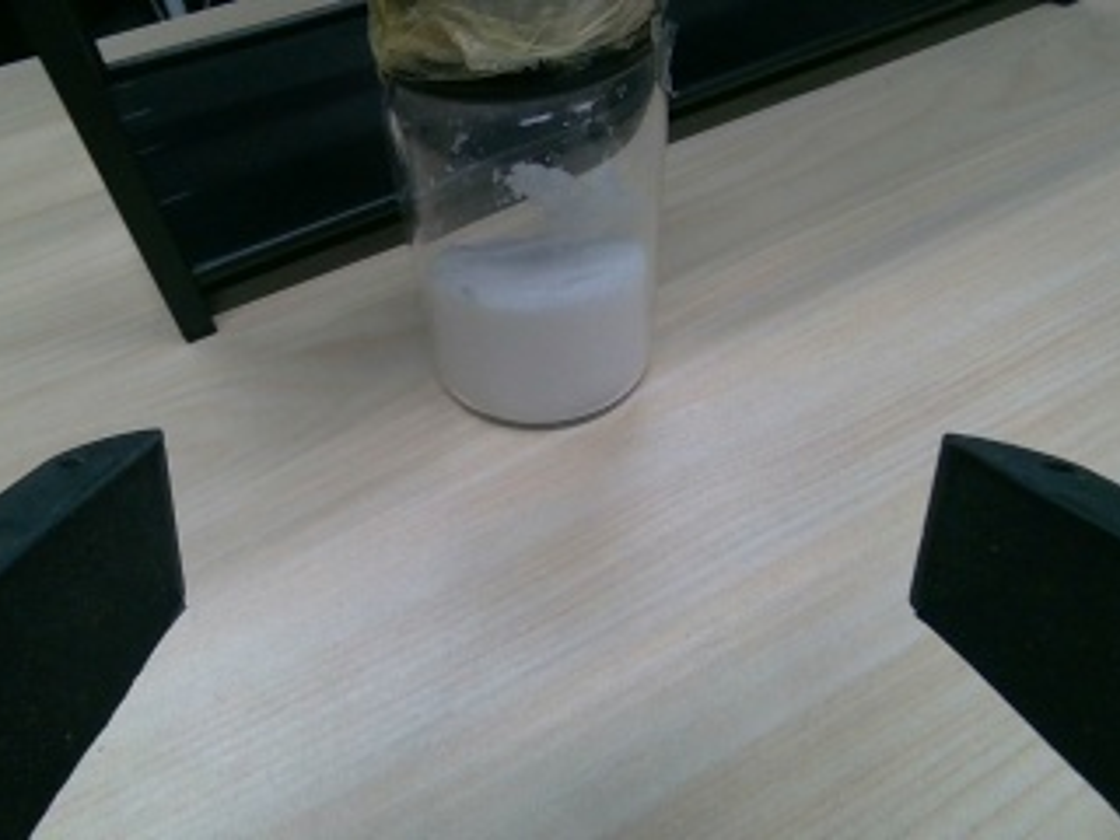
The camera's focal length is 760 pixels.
| the jar breadth (centimeters) | 7.6 |
| viewer distance to the jar (centimeters) | 20.8 |
